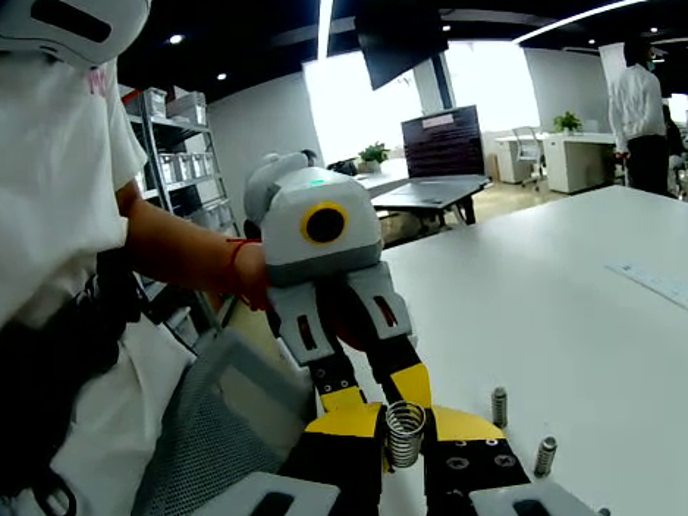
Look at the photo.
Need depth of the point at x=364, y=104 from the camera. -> About 3.91 m.
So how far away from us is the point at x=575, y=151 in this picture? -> About 2.84 m.
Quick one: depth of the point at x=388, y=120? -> About 3.98 m.
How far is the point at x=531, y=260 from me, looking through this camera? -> About 0.56 m.
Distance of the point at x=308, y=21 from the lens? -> About 2.72 m.
